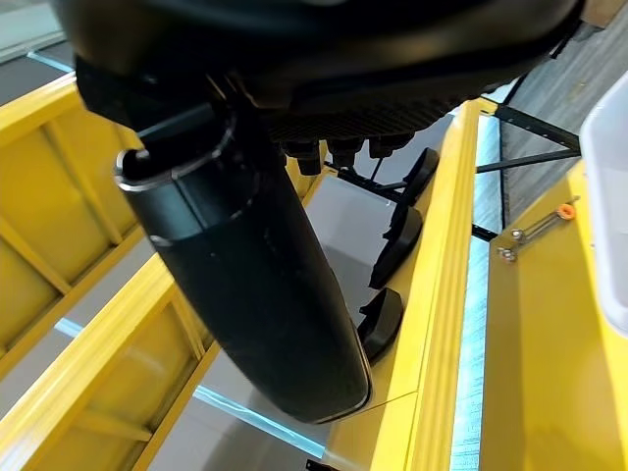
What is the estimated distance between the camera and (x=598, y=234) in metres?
0.336

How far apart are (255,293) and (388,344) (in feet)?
1.578

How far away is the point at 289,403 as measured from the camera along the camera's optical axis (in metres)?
0.082

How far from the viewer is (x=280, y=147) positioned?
0.099m

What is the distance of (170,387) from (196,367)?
0.139ft

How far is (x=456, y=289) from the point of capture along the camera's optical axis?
45.0cm

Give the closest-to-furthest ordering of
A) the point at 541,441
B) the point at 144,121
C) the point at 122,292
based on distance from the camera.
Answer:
the point at 144,121, the point at 122,292, the point at 541,441

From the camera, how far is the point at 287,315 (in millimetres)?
68

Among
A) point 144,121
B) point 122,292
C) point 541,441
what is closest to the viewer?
point 144,121

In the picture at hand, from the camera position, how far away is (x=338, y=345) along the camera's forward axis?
0.260 feet

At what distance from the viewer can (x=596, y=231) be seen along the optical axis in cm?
33.9

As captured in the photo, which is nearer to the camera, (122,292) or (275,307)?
(275,307)

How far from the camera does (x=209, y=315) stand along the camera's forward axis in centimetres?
6.7

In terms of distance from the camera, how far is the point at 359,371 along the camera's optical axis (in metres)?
0.089

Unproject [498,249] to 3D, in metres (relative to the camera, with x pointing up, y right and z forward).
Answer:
(-0.014, 0.610, 0.975)

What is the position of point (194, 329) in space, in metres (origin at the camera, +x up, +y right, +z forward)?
(-0.124, -0.175, 0.439)

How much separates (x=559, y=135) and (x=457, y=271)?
68.1 centimetres

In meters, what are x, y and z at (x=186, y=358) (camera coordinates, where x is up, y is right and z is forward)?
(-0.174, -0.195, 0.457)

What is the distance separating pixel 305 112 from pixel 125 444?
0.480 metres

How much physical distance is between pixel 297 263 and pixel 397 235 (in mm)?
618

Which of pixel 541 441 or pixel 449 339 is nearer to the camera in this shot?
pixel 449 339

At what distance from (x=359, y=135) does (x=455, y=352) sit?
1.286ft

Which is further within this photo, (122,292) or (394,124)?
(122,292)
